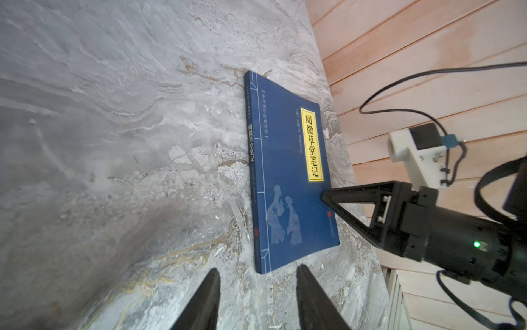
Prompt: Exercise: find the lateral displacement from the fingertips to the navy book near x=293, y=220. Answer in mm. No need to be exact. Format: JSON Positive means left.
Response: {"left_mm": -38}

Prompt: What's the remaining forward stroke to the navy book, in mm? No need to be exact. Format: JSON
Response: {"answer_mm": 92}

